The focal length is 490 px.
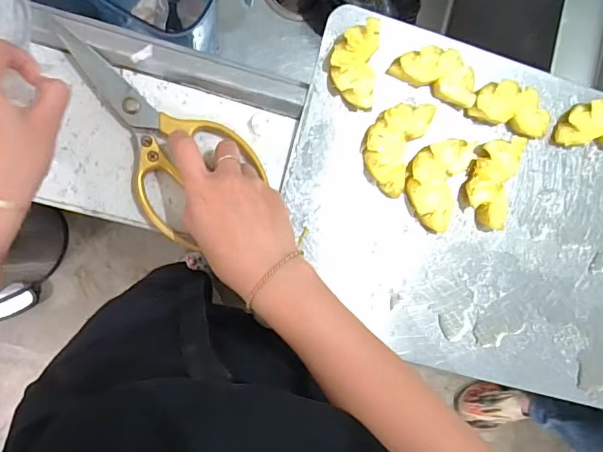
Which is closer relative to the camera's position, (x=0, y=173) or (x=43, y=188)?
(x=0, y=173)

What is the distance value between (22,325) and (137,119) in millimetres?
898

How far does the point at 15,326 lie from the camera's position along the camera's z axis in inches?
42.03

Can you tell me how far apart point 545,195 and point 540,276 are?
2.84 inches

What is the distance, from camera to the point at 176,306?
0.471 m

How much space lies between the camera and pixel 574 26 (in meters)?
0.463

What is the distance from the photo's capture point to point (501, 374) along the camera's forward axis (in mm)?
429

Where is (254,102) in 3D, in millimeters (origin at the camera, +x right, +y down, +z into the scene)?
(-39, -103, 407)

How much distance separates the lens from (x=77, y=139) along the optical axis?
0.385 metres

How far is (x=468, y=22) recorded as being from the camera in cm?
71.0

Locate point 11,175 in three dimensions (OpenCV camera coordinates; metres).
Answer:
(-0.174, -0.031, 0.294)

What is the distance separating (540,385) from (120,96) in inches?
17.03

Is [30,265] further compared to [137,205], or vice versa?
[30,265]

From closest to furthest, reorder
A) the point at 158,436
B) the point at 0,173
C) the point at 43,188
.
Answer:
the point at 158,436
the point at 0,173
the point at 43,188

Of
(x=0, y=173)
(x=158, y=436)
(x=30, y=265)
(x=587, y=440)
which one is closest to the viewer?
(x=158, y=436)

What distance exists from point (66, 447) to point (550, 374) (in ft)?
1.324

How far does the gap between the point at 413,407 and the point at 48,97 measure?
0.982ft

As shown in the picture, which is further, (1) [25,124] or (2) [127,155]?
(2) [127,155]

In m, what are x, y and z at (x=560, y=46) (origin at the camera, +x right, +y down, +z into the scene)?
(0.246, -0.171, 0.464)

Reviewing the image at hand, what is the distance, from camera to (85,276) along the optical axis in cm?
111.4

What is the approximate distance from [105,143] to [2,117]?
101 mm

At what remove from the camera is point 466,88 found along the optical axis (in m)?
0.410

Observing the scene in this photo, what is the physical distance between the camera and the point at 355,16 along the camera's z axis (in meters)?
0.407
